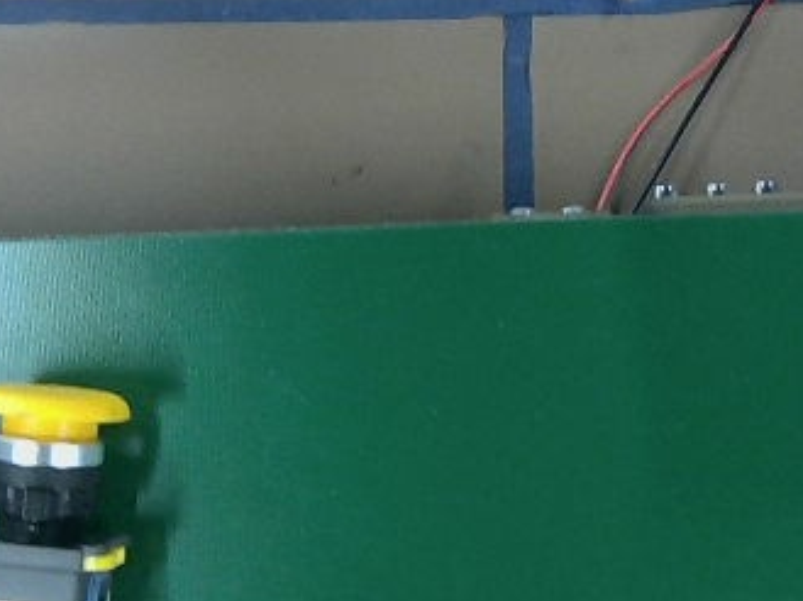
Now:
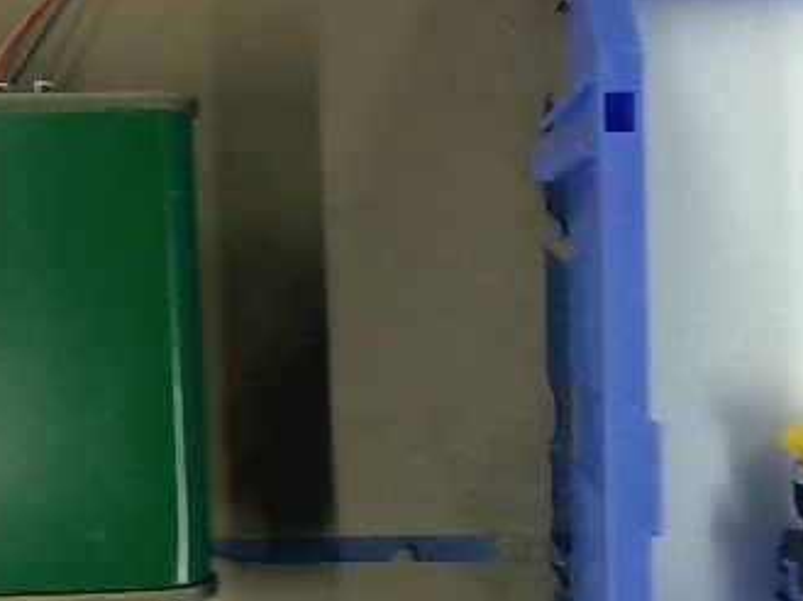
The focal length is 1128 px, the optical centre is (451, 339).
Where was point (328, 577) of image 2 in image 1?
out of view
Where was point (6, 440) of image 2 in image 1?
[739, 581]
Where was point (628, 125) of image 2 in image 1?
out of view
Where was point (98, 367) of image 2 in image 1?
out of view
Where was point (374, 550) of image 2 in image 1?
out of view
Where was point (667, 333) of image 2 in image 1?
out of view
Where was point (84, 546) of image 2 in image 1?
out of view
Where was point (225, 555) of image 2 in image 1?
out of view
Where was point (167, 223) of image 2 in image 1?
out of view
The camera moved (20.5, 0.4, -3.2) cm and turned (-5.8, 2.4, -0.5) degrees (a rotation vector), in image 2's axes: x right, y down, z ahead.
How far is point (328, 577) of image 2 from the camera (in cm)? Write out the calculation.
Match in image 1: out of view, so can't triangulate
Depth by eye ~ 42.7 cm
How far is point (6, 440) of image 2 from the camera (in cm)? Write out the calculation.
Match in image 1: (739, 581)
Lens distortion: small
Without the rotation = (739, 581) rotated by (5.8, -2.4, 0.5) degrees = (683, 464)
Parallax in x = 683 - 6 = 677 px
Pixels from centre = 683 - 451 = 232 px
Depth = (focal length * move right - pixels from centre * move ahead) / parallax = (1128 * 20.5 - 232 * (-3.2)) / 677 = (23124 - (-742.4)) / 677 = 23866.4 / 677 = 35.3 cm
